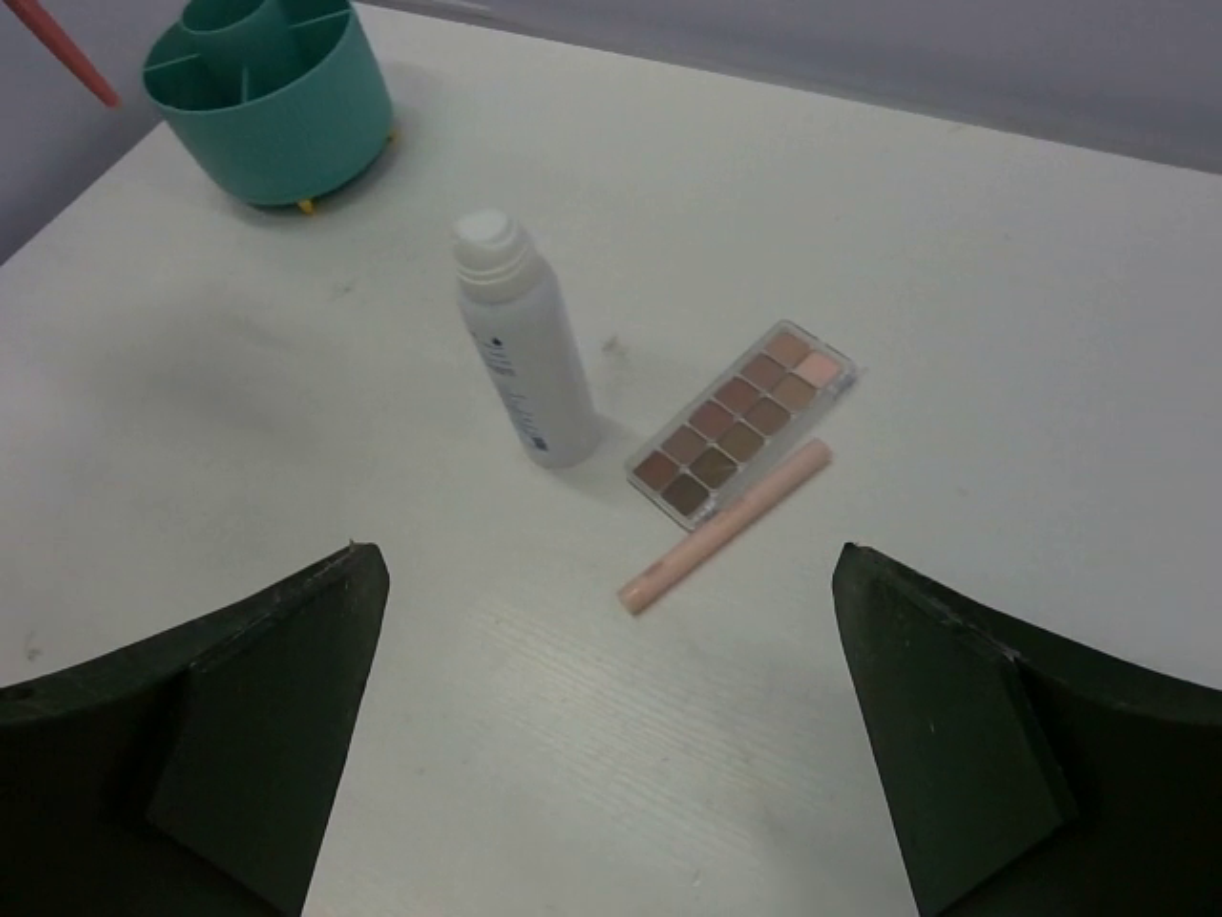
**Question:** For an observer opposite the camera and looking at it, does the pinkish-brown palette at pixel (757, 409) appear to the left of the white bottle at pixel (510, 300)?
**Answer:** yes

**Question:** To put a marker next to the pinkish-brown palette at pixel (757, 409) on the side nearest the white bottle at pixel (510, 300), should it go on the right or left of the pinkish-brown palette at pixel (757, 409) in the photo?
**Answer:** left

